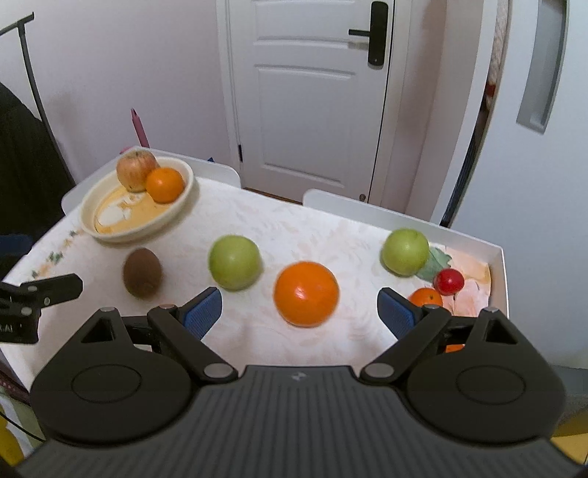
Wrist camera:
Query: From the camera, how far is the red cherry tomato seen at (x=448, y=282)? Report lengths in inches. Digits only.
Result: 10.4
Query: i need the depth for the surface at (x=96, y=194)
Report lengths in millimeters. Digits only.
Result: 376
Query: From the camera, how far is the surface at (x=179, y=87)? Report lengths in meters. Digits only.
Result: 1.020
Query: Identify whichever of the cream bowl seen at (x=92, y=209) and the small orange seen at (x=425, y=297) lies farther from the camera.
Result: cream bowl
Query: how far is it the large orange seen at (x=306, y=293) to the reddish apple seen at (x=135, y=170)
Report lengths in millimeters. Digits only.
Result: 327
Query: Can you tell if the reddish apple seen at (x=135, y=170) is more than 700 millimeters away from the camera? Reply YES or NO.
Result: NO
